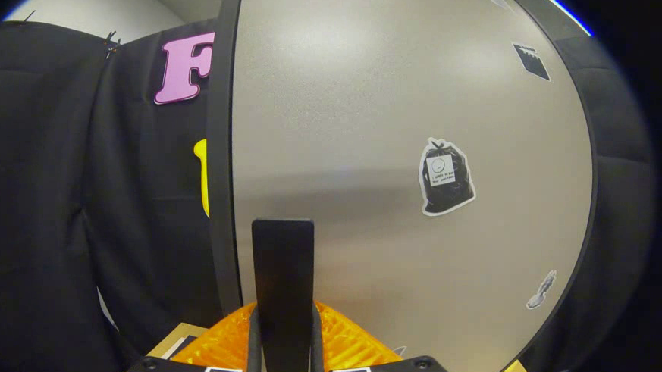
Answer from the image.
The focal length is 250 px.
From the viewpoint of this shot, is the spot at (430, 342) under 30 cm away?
yes
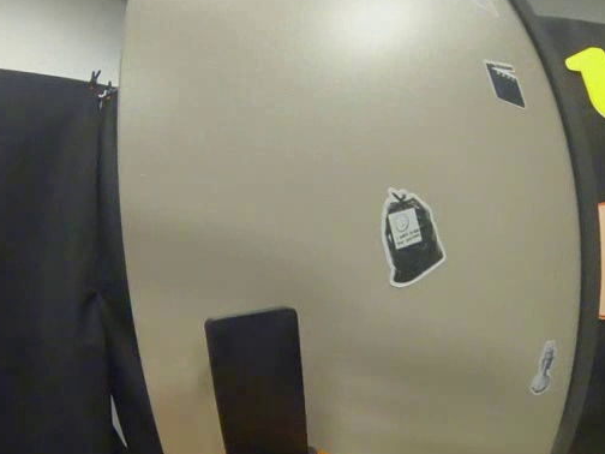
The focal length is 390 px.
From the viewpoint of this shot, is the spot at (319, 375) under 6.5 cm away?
no
